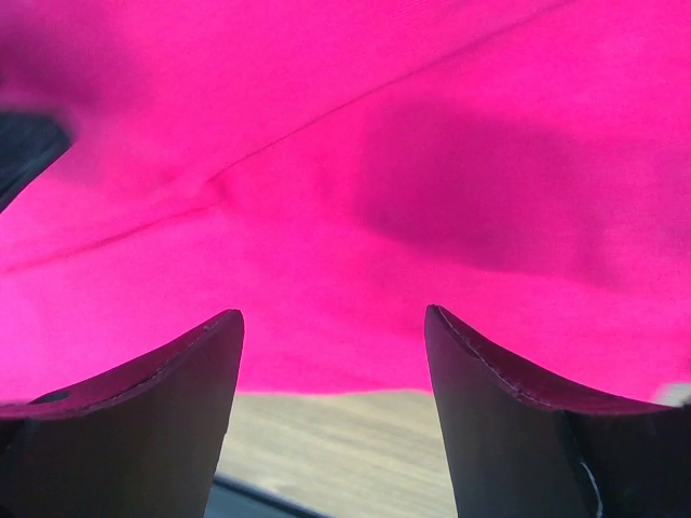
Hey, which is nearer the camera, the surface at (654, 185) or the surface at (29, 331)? The surface at (654, 185).
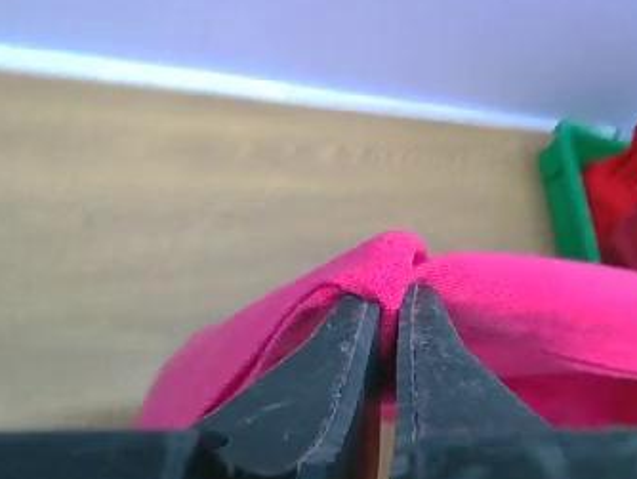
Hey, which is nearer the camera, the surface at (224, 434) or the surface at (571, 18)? The surface at (224, 434).
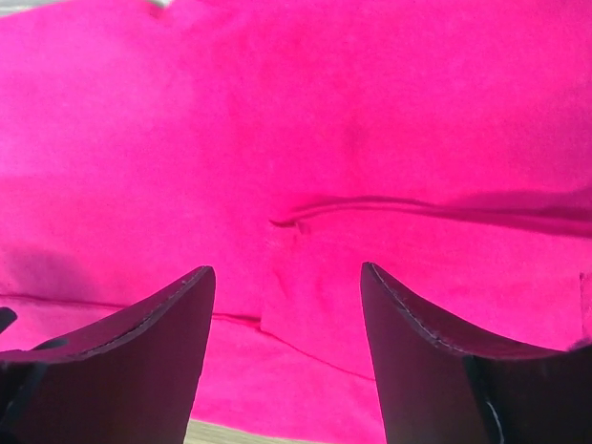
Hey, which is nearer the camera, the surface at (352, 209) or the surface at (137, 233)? The surface at (352, 209).
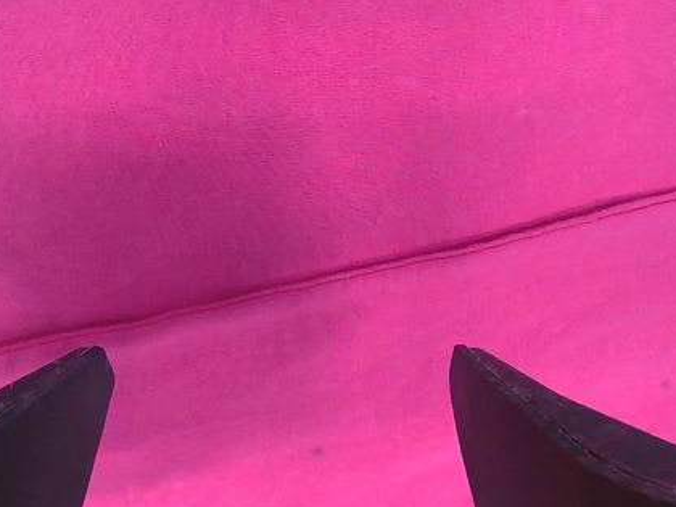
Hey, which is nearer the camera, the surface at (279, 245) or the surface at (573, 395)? The surface at (279, 245).
